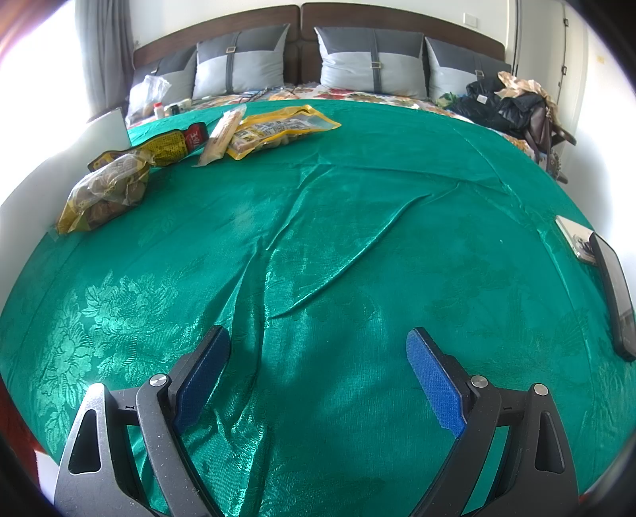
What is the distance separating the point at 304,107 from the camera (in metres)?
0.355

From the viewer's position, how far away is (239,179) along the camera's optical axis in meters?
0.222

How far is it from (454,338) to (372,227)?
0.094m

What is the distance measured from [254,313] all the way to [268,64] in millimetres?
1364

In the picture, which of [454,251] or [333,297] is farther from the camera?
[454,251]

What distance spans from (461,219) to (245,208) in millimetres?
180

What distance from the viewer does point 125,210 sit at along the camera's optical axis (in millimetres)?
197

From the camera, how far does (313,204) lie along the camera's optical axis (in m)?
0.190

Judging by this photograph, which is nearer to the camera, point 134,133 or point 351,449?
point 351,449

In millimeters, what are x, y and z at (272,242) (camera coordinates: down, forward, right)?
(-14, 162, -28)

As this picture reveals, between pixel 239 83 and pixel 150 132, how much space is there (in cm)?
84.8

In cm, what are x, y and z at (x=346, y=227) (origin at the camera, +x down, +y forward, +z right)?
(-2.5, 17.0, 2.2)

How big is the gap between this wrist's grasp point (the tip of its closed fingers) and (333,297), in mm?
21

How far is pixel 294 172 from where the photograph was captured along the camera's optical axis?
228 millimetres

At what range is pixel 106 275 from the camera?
0.474 feet

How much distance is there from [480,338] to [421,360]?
51 mm

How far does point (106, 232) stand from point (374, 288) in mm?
252

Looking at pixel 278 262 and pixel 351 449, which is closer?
pixel 351 449

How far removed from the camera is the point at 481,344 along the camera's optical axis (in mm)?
108

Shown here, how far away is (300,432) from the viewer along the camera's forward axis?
8.6cm

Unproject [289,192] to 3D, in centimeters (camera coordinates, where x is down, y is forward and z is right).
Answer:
(-6.1, 20.3, -2.2)

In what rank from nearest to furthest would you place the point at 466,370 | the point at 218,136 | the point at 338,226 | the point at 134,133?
the point at 466,370
the point at 338,226
the point at 218,136
the point at 134,133

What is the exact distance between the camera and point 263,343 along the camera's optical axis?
4.53 inches

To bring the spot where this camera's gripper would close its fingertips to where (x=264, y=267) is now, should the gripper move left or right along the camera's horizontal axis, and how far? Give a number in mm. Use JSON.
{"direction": "left", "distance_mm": 32}

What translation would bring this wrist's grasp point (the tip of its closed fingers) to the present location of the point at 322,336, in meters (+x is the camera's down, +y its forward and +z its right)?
(-0.001, -0.012, 0.003)

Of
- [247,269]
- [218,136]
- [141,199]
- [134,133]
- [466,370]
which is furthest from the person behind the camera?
[134,133]

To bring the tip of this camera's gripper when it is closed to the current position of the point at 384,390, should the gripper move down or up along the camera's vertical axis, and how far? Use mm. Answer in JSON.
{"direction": "down", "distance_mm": 21}
